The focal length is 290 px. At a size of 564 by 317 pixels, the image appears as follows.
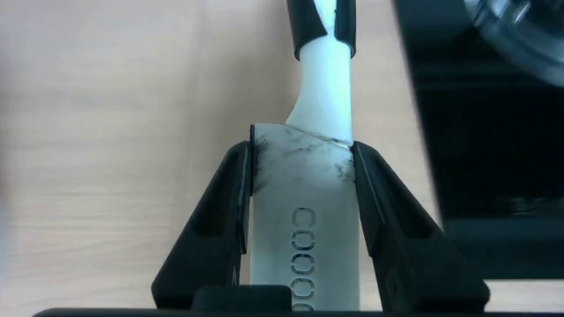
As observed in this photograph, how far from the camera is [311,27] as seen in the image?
13.5cm

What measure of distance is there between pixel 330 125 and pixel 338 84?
0.066 feet

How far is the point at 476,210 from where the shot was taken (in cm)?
23.4

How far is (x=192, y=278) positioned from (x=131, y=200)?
0.21 m

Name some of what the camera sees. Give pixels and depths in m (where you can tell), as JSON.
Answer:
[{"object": "knife", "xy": [303, 211], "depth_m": 0.115}, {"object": "black stove", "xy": [493, 132]}]

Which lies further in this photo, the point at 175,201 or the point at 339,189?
the point at 175,201

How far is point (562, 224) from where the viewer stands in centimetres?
22.9

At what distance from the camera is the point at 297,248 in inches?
4.46

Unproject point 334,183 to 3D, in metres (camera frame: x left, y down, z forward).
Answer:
(-0.022, 0.011, 0.118)

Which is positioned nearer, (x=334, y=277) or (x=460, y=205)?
(x=334, y=277)

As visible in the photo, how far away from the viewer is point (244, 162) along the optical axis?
0.372 ft

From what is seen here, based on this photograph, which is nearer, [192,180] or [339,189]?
[339,189]

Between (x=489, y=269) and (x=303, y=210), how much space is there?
0.659 feet

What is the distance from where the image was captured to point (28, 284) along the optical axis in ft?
0.74

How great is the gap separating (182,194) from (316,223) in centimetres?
17.1

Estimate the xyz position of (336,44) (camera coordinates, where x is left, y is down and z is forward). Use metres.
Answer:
(-0.026, -0.052, 0.133)

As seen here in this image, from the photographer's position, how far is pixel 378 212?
3.58 inches

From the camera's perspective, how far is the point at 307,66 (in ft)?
0.43
